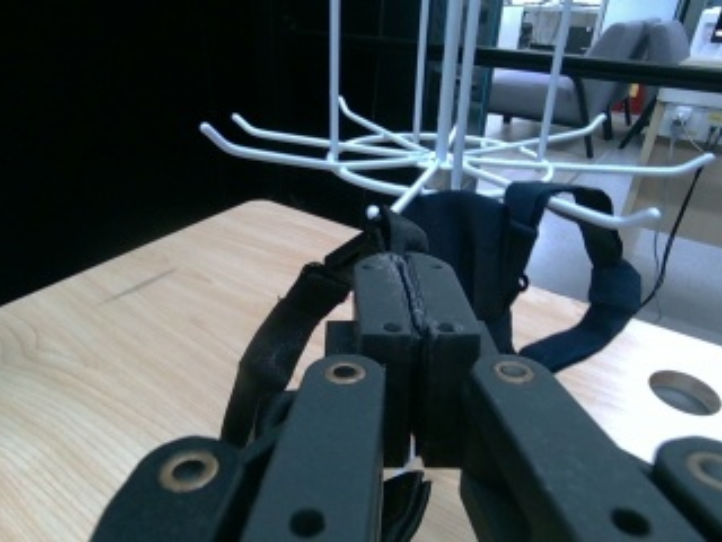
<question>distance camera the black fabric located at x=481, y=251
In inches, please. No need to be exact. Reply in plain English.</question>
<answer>The range from the camera to the black fabric located at x=481, y=251 is 7 in.</answer>
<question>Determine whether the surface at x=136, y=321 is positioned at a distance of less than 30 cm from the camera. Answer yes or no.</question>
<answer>No.</answer>
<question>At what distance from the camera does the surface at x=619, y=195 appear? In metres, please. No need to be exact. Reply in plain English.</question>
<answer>Looking through the camera, the surface at x=619, y=195 is about 2.49 m away.</answer>
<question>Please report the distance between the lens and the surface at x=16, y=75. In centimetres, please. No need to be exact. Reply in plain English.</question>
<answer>The depth of the surface at x=16, y=75 is 96 cm.</answer>
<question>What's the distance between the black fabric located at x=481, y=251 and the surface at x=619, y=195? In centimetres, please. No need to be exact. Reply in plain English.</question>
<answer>Going straight from the black fabric located at x=481, y=251 to the surface at x=619, y=195 covers 267 cm.</answer>
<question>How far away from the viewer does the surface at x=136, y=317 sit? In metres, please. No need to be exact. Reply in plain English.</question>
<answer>Along the camera's viewing axis, the surface at x=136, y=317 is 0.46 m out.</answer>
